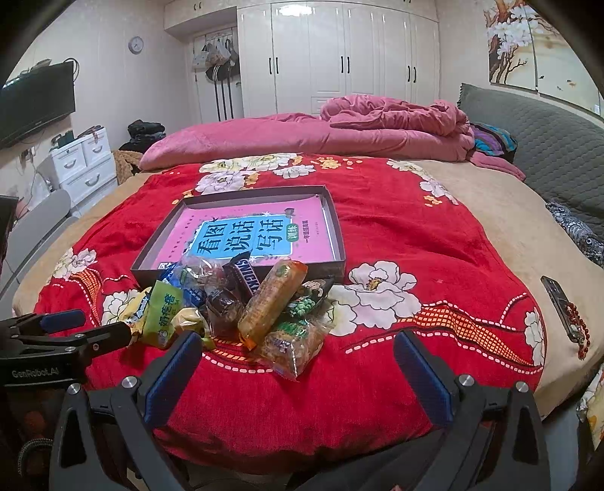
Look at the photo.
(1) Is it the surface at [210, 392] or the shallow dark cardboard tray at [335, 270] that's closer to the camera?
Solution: The surface at [210, 392].
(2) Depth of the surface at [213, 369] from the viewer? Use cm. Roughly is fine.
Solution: Approx. 20 centimetres.
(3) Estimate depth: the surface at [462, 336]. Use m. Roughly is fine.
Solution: Approx. 0.20 metres.
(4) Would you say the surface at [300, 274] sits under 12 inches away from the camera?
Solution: Yep.
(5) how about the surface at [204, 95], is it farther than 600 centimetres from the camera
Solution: Nope.
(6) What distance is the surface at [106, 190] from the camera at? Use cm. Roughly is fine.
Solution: Approx. 118 centimetres.
